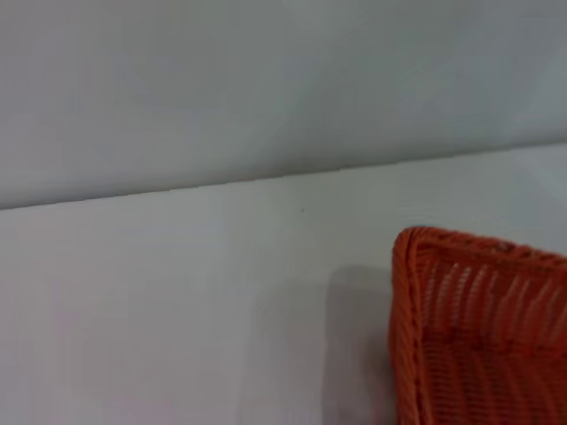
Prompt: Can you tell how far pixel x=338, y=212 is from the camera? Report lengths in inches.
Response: 20.5

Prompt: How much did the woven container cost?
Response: I can't tell its price from a photo.

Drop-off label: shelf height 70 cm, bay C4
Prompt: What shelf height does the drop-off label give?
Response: 70 cm

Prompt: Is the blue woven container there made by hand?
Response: The woven container is actually red-orange, not blue, and I can't tell from the photo whether it was handmade.

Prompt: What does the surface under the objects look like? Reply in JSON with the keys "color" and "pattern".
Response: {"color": "white", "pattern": "plain"}

